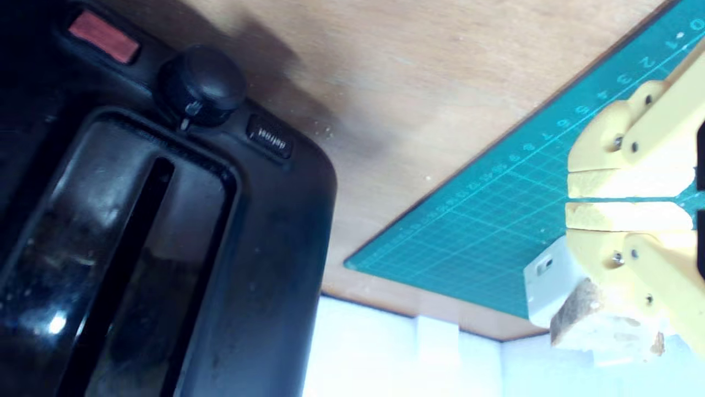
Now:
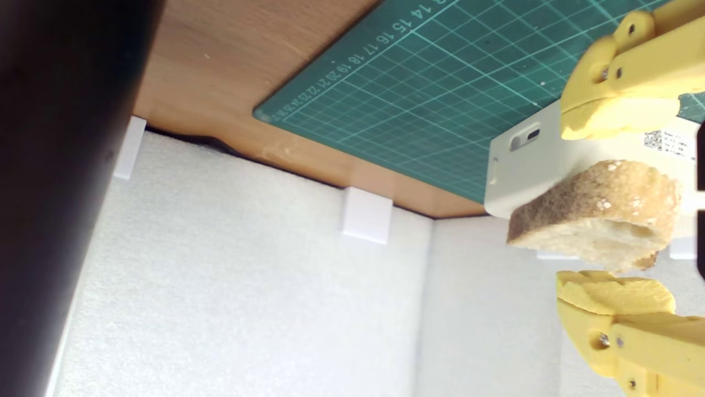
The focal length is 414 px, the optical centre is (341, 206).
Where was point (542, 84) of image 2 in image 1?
[543, 230]
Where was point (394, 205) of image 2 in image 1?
[461, 330]
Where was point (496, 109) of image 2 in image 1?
[518, 247]
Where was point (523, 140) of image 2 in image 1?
[544, 267]
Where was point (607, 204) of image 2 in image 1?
[596, 304]
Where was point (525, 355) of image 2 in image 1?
out of view
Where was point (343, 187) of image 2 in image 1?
[414, 316]
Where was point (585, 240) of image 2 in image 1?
[606, 335]
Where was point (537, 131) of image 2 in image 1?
[551, 260]
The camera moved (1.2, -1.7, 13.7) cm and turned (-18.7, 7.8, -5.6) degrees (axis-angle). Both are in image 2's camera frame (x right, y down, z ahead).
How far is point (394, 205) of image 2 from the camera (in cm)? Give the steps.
Same point in image 1: (461, 330)
Lens distortion: small
Without the rotation = (461, 330) rotated by (18.7, -7.8, 5.6) degrees = (392, 198)
Parallax in y = 198 − 205 = -7 px, too small to triangulate
Estimated depth ≈ 60.8 cm
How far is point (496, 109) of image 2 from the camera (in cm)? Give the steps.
Same point in image 1: (518, 247)
Lens distortion: small
Without the rotation = (518, 247) rotated by (18.7, -7.8, 5.6) degrees = (458, 125)
Parallax in x = 458 − 496 = -38 px
Pixels from centre = 458 − 341 = 117 px
Depth = (focal length × move right − pixels from centre × move ahead) ÷ parallax = (414 × 1.2 − 117 × 13.7) ÷ (-38) = (496.8 − 1602.9) ÷ (-38) = -1106.1 ÷ (-38) = 29.1 cm
